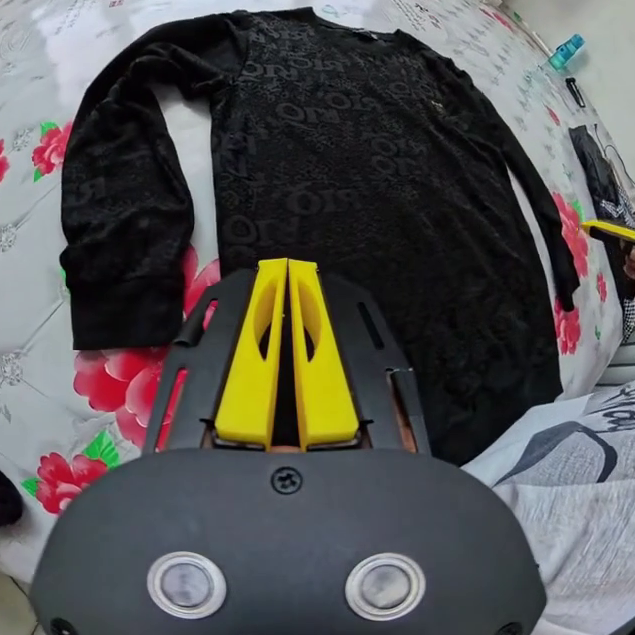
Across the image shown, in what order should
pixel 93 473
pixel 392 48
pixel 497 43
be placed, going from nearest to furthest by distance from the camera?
1. pixel 93 473
2. pixel 392 48
3. pixel 497 43

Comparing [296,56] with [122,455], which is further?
[296,56]

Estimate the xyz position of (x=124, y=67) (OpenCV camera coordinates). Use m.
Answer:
(-0.218, -0.271, 0.181)

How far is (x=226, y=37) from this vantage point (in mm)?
242

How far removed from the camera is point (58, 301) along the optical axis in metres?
0.191

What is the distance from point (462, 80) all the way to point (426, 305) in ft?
1.440

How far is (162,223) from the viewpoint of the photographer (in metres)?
0.209

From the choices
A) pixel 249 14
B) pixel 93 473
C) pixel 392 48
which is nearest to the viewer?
pixel 93 473

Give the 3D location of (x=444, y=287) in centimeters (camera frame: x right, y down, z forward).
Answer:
(14.6, -3.0, 30.5)

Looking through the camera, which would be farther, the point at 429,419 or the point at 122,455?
the point at 429,419

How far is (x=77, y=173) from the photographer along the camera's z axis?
19.2 cm

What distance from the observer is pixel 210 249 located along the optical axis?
0.236 metres

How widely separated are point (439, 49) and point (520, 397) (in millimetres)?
676

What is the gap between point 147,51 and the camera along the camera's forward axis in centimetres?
18.3

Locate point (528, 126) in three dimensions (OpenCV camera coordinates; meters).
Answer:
(0.519, -0.413, 0.451)

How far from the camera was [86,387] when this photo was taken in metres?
0.197

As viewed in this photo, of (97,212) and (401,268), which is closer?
(97,212)

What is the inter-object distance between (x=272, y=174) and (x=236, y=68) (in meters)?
0.166

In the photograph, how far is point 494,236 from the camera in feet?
1.119

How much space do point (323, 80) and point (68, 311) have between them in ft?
1.328

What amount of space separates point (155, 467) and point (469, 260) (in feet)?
1.204

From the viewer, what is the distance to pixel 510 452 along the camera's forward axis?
13.10 inches

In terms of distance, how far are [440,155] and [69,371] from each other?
1.651 ft
